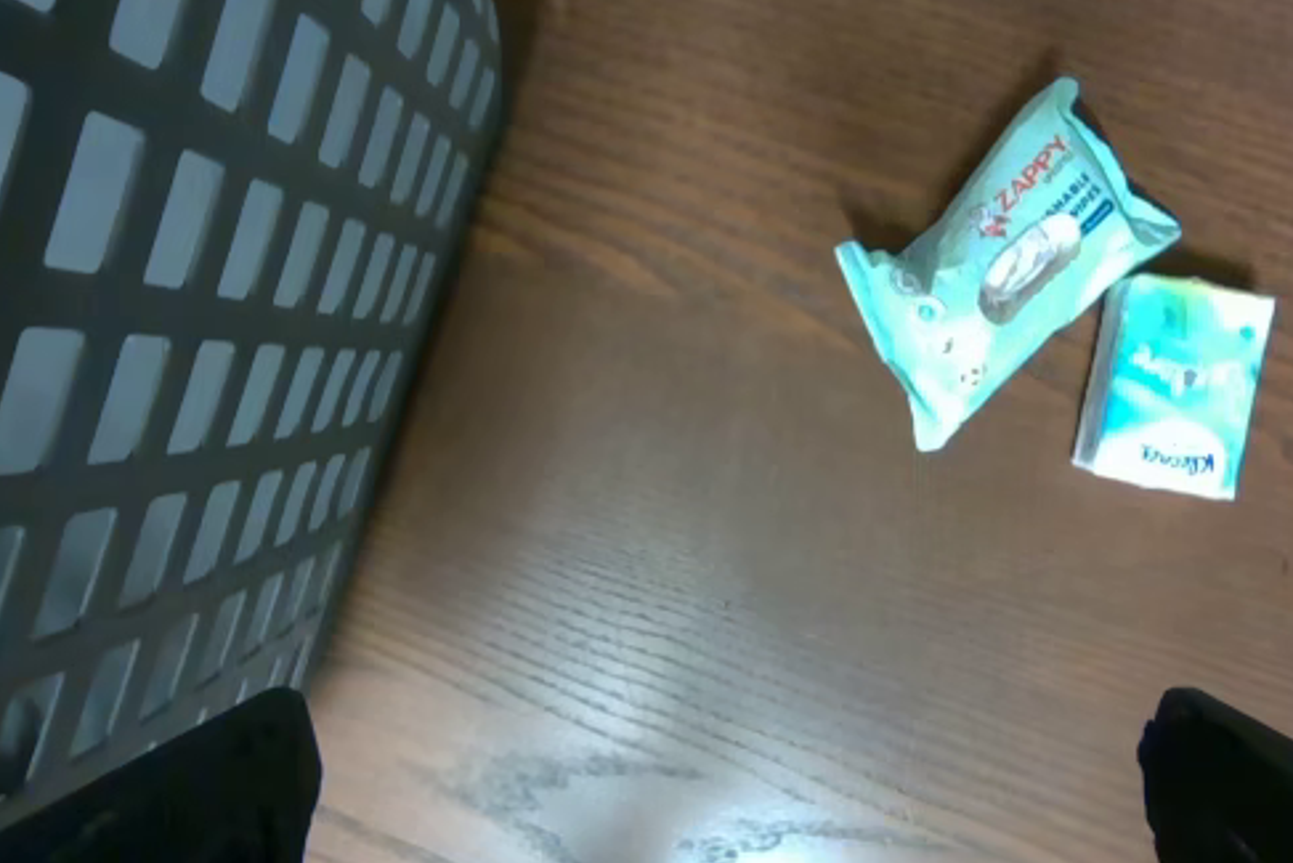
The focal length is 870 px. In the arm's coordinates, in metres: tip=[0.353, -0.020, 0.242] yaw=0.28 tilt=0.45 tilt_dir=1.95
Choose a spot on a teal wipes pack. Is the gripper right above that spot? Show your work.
Teal wipes pack: pixel (1047, 229)
Spot straight below the gripper: (749, 515)
Error right in the picture ≈ 0.102 m
Error up in the picture ≈ 0.104 m
Picture right, in the arm's axes = (cos(yaw), sin(yaw)) = (cos(0.28), sin(0.28)) = (0.961, 0.276)
Picture up, in the arm's axes = (-sin(yaw), cos(yaw)) = (-0.276, 0.961)
Move = error right * picture right + error up * picture up = 0.102 * (0.961, 0.276) + 0.104 * (-0.276, 0.961) = (0.069, 0.128) m
Target = tip + move = (0.353, -0.020) + (0.069, 0.128) = (0.422, 0.108) m
Distance to move = sqrt(0.069^2 + 0.128^2) = 0.145 m
Lined up (within 0.02 m)? 0.145 >= 0.02, so no
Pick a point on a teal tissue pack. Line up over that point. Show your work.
Teal tissue pack: pixel (1182, 335)
Spot straight below the gripper: (749, 515)
Error right in the picture ≈ 0.153 m
Error up in the picture ≈ 0.068 m
Picture right, in the arm's axes = (cos(yaw), sin(yaw)) = (cos(0.28), sin(0.28)) = (0.961, 0.276)
Picture up, in the arm's axes = (-sin(yaw), cos(yaw)) = (-0.276, 0.961)
Move = error right * picture right + error up * picture up = 0.153 * (0.961, 0.276) + 0.068 * (-0.276, 0.961) = (0.128, 0.108) m
Target = tip + move = (0.353, -0.020) + (0.128, 0.108) = (0.481, 0.088) m
Distance to move = sqrt(0.128^2 + 0.108^2) = 0.167 m
Lined up before the move (within 0.02 m)? 0.167 >= 0.02, so no
